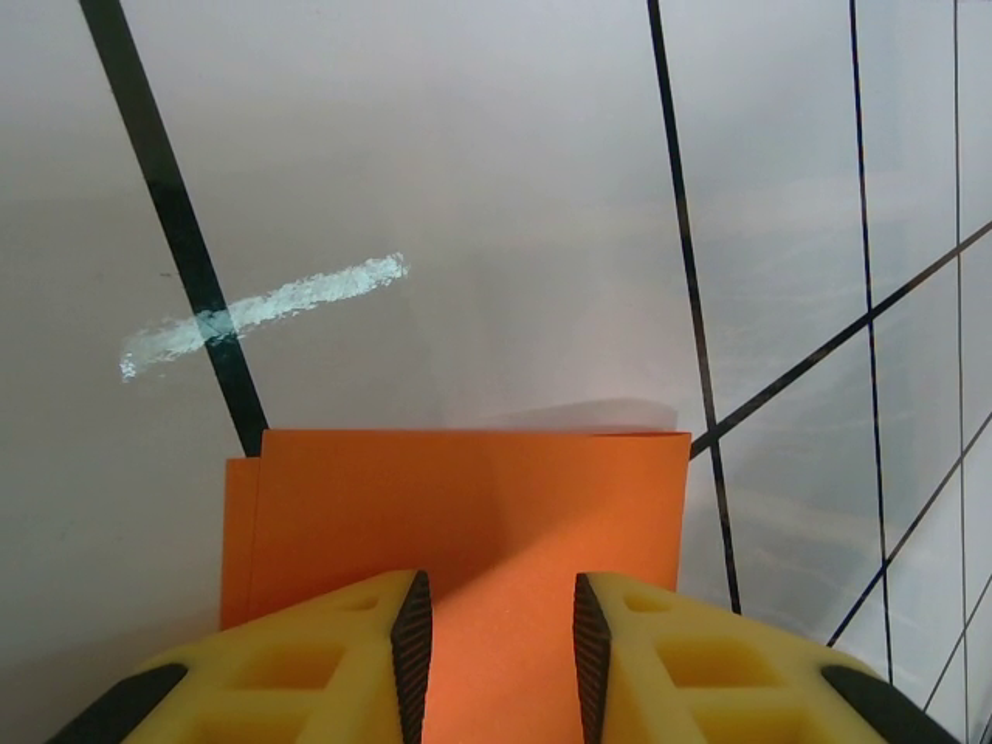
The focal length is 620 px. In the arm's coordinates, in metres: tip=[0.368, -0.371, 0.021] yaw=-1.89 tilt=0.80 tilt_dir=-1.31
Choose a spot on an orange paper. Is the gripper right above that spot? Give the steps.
Orange paper: pixel (504, 512)
Spot straight below the gripper: (468, 582)
Error right in the picture ≈ 0.007 m
Error up in the picture ≈ 0.011 m
Picture right, in the arm's axes = (cos(yaw), sin(yaw)) = (cos(-1.89), sin(-1.89)) = (-0.314, -0.949)
Picture up, in the arm's axes = (-sin(yaw), cos(yaw)) = (0.949, -0.314)
Move = error right × picture right + error up × picture up = 0.007 × (-0.314, -0.949) + 0.011 × (0.949, -0.314) = (0.008, -0.010) m
New position = tip + move = (0.368, -0.371) + (0.008, -0.010) = (0.376, -0.381) m
Length of the move = √(0.008² + (-0.010)²) = 0.013 m
Lined up (within 0.02 m)? 0.013 < 0.02, so yes
